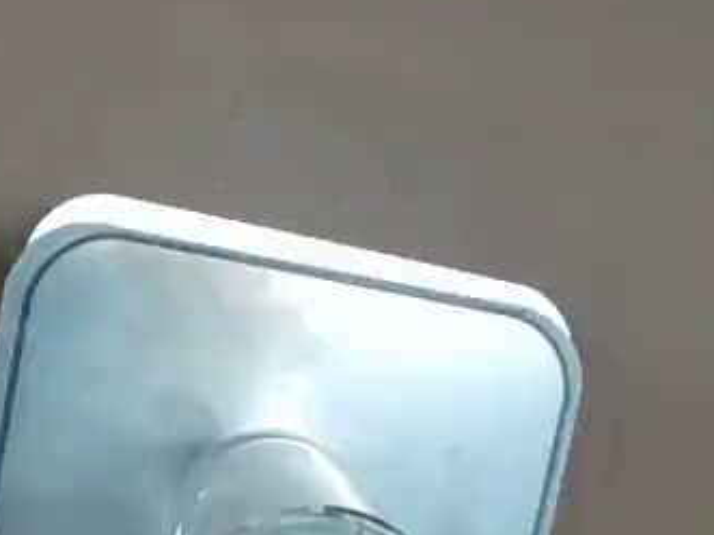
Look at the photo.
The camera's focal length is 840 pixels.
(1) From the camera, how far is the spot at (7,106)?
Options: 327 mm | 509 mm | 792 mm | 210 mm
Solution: 210 mm
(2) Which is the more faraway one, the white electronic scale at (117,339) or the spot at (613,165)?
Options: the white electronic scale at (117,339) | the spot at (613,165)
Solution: the spot at (613,165)
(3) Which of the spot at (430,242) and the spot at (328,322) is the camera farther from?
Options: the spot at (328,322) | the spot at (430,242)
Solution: the spot at (430,242)
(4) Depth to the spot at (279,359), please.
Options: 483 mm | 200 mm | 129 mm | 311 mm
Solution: 200 mm
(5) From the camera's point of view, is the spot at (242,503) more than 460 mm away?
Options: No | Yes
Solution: No
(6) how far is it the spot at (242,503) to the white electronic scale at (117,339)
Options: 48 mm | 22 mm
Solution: 48 mm
